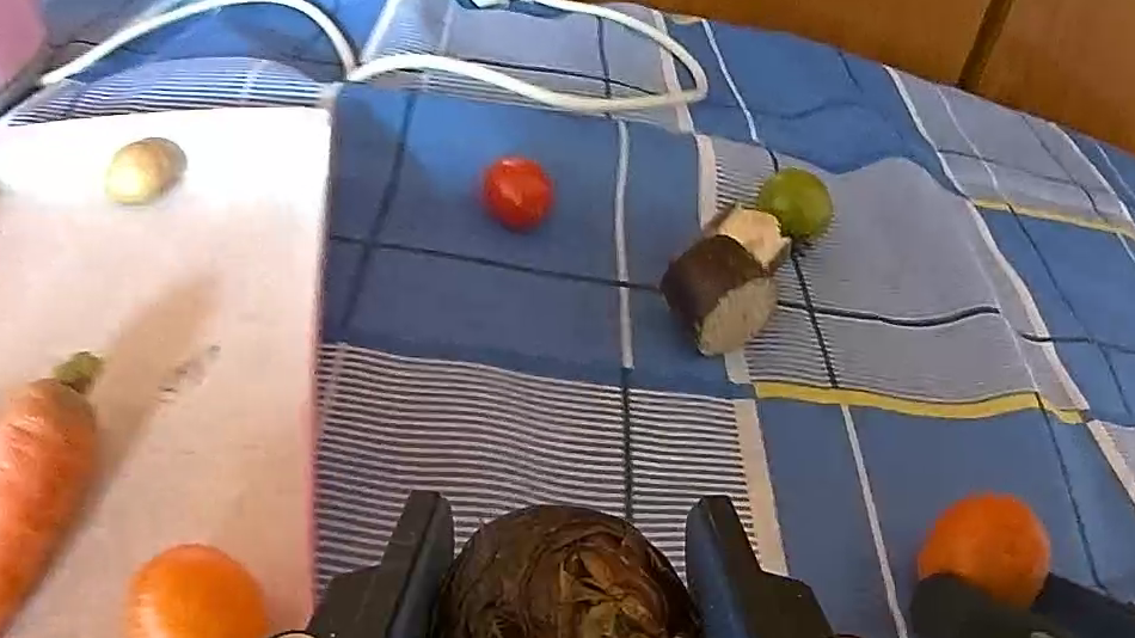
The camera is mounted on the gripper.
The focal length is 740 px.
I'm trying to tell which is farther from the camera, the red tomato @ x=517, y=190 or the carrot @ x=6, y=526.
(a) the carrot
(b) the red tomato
(b)
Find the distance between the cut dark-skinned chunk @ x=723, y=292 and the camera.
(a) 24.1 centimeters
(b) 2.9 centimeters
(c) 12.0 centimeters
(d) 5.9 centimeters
(a)
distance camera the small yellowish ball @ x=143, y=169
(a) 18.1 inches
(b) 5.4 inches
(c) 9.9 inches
(c)
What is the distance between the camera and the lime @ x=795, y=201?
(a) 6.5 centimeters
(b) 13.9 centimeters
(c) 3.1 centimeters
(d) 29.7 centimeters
(d)
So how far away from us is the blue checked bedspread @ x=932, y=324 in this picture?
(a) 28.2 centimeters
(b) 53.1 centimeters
(a)
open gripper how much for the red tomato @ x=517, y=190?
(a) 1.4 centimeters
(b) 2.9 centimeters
(b)
